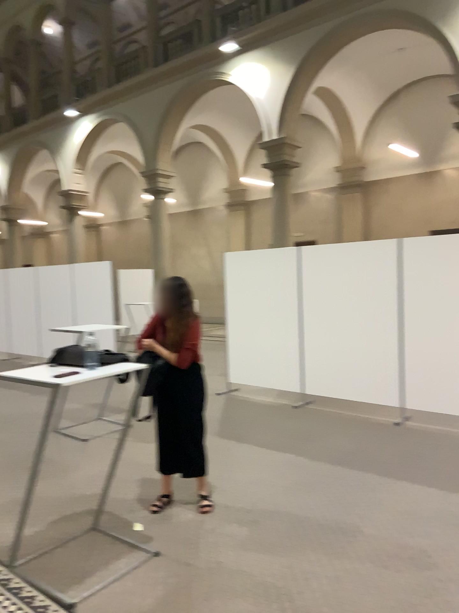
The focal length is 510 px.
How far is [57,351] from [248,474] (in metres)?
1.86

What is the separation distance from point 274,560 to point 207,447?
188 centimetres

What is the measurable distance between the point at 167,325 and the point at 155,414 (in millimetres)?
616

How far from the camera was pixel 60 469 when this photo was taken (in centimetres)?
420

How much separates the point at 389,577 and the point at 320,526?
23.1 inches

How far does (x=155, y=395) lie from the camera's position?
337 cm

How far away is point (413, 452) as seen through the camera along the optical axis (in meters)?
4.38

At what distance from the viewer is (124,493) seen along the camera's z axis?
3730mm

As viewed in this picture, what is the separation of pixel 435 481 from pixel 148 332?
2.39 m

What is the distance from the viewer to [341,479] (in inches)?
152

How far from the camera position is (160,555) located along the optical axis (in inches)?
113

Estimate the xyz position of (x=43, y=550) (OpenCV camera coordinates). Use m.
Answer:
(-1.08, 1.45, 2.96)

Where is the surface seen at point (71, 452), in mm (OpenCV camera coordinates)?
(-1408, 1370, 4586)

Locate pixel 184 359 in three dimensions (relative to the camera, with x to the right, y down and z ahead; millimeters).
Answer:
(-288, 385, 3312)

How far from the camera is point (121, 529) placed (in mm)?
3178

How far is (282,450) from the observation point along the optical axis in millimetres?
4512

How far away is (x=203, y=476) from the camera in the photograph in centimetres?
354
